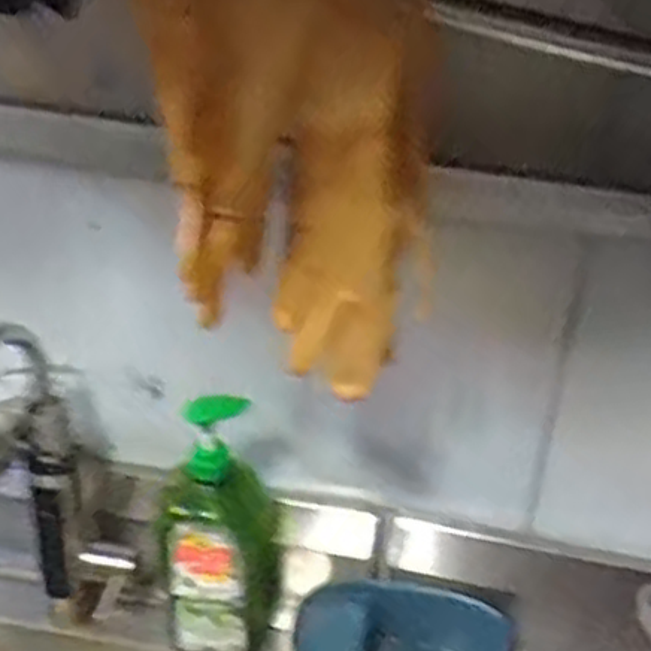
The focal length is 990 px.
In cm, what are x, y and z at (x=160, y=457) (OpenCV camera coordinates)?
(-17.1, 13.8, 103.5)

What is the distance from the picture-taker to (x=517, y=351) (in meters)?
0.94

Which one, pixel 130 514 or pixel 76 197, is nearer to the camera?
pixel 76 197

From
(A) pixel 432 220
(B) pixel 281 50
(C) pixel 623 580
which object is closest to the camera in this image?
(B) pixel 281 50

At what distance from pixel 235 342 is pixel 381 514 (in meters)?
0.23

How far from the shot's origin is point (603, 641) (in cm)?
95.1

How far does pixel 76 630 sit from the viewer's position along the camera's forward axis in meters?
1.01

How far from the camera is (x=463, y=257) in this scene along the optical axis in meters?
0.86

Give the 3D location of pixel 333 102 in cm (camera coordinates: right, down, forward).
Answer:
(0.5, -13.2, 59.2)

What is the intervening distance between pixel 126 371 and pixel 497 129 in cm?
43.5

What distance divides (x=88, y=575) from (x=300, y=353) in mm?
450

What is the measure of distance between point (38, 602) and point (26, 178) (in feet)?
1.38

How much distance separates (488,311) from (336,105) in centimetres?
36.8

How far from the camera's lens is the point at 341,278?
639 millimetres

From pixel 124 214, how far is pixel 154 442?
10.17 inches

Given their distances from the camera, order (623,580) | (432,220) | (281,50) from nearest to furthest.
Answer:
(281,50) → (432,220) → (623,580)

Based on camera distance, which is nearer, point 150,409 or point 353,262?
point 353,262

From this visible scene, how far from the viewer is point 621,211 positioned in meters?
0.75

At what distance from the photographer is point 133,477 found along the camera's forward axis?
3.398ft

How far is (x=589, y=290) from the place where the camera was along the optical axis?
85.2cm

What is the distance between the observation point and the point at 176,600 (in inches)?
37.10

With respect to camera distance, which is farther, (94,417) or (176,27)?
(94,417)

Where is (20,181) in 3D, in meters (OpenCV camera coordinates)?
(-0.271, -0.128, 0.908)
